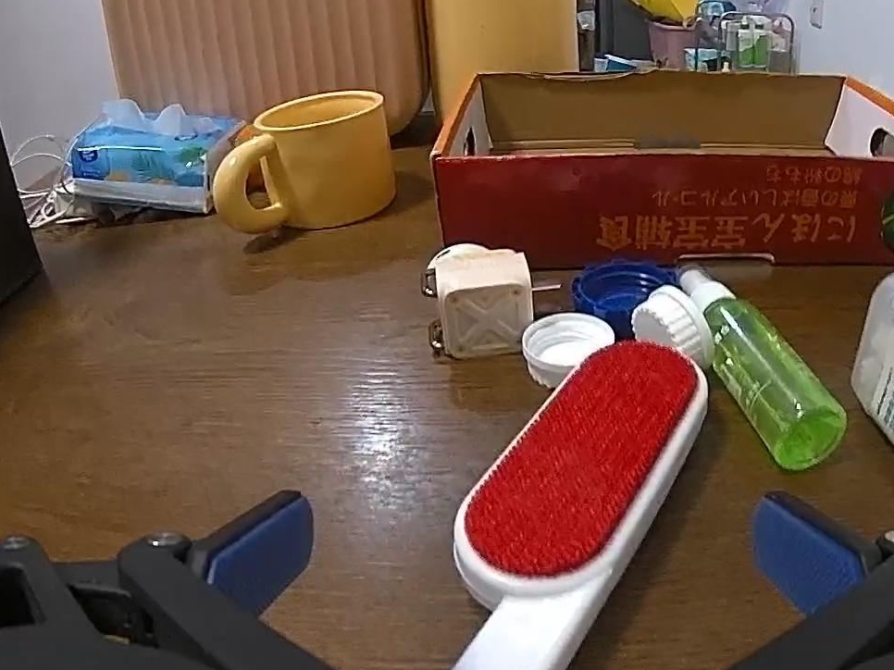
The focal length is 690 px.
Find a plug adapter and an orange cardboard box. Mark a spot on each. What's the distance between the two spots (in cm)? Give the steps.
Plug adapter: pixel (478, 312), depth ≈ 31.7 cm
Orange cardboard box: pixel (705, 209), depth ≈ 37.2 cm
Gap across the image ≈ 13.4 cm
Depth gap = 37.2 - 31.7 = 5.5 cm
Distance = √(gap across the image² + depth gap²) = √(13.4² + 5.5²) = 14.5 cm
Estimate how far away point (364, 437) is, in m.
0.284
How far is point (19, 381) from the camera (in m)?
0.327
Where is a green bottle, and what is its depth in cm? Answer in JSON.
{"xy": [770, 379], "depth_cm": 25.8}
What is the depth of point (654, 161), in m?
0.356
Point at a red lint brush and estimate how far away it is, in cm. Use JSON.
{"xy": [585, 467], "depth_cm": 22.3}
